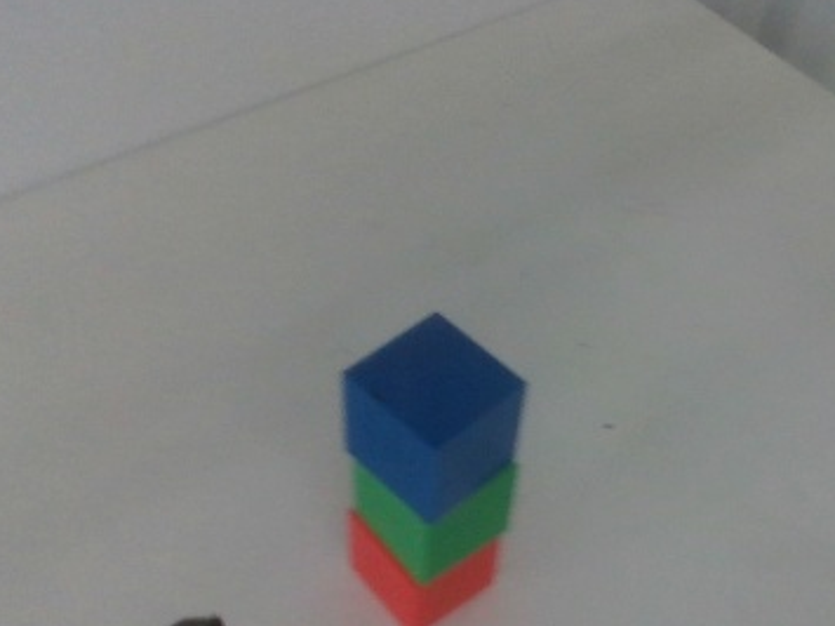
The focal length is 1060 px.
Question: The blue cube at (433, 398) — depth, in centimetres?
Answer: 40.0 cm

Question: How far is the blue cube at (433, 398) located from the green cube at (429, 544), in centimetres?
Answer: 7.0 cm

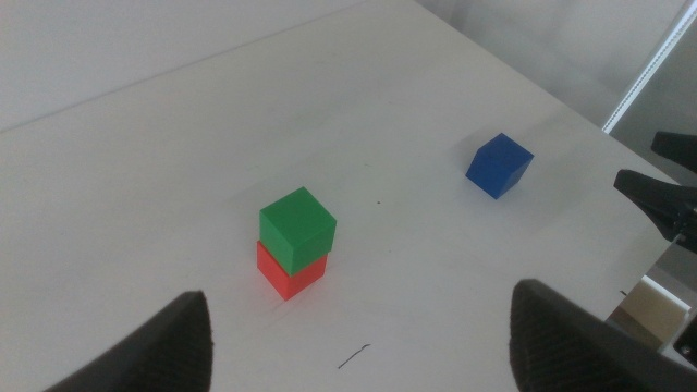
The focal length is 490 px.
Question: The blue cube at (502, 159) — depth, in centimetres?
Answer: 57.9 cm

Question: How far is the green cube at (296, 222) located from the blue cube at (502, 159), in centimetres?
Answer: 27.4 cm

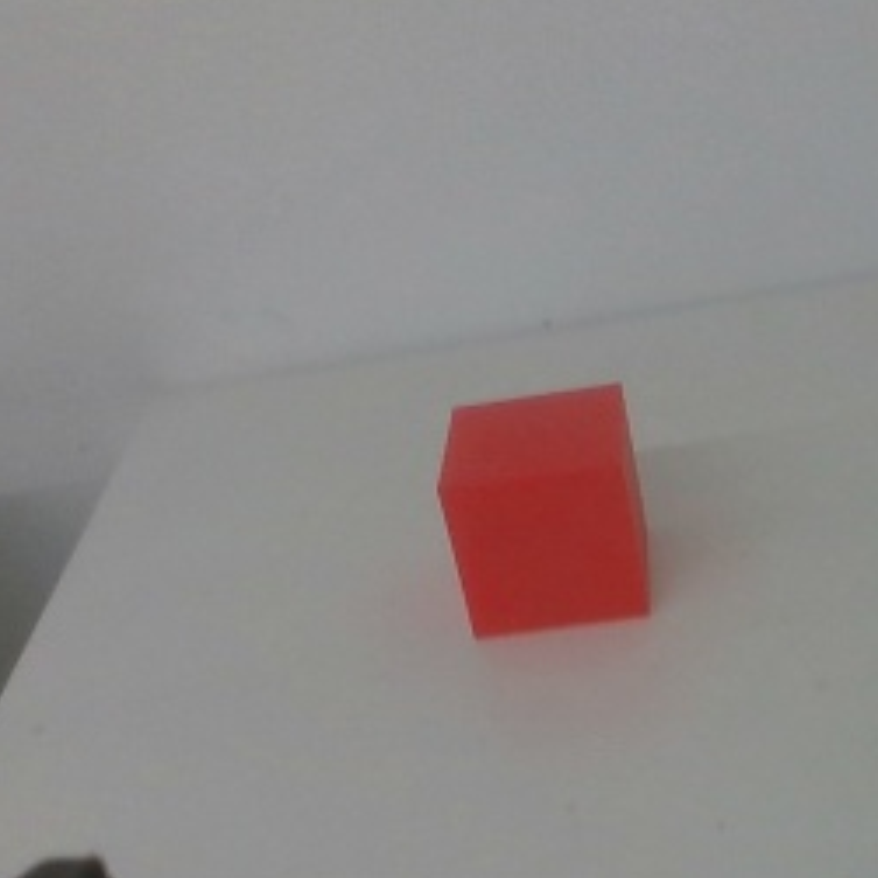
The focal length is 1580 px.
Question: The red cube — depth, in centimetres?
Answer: 41.1 cm

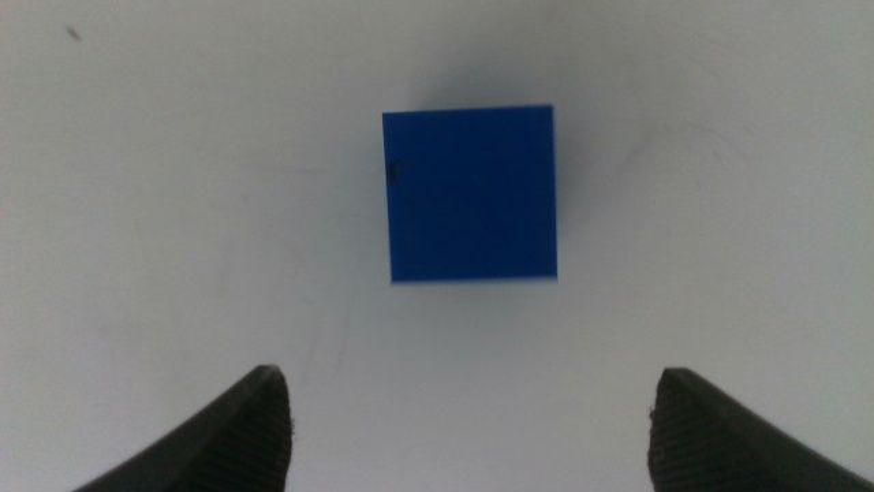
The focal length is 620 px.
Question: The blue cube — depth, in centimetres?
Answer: 17.7 cm

